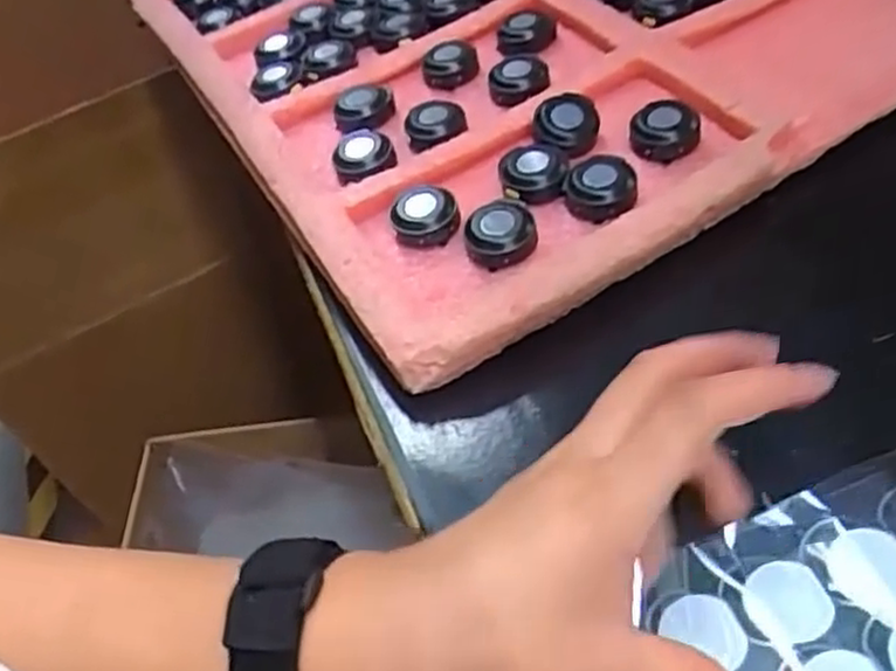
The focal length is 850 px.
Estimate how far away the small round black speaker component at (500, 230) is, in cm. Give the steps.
Opposite edges: (463, 235), (537, 235)
Real size: about 3.0 cm
Size in the image = 537 - 463 = 74 px
Distance from the camera = focal length * real size / size in the image = 850 * 3.0 / 74 = 34.5 cm
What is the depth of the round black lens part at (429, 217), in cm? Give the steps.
Opposite edges: (389, 217), (460, 218)
Real size: about 3.0 cm
Size in the image = sqrt((460 - 389)^2 + (218 - 217)^2) = 71 px
Distance from the camera = focal length * real size / size in the image = 850 * 3.0 / 71 = 35.9 cm
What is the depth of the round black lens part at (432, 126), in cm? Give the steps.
Opposite edges: (405, 133), (462, 109)
Real size: about 2.9 cm
Size in the image = sqrt((462 - 405)^2 + (133 - 109)^2) = 62 px
Distance from the camera = focal length * real size / size in the image = 850 * 2.9 / 62 = 39.8 cm
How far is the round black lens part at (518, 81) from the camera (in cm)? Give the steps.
Opposite edges: (488, 81), (550, 81)
Real size: about 3.0 cm
Size in the image = 550 - 488 = 62 px
Distance from the camera = focal length * real size / size in the image = 850 * 3.0 / 62 = 41.1 cm
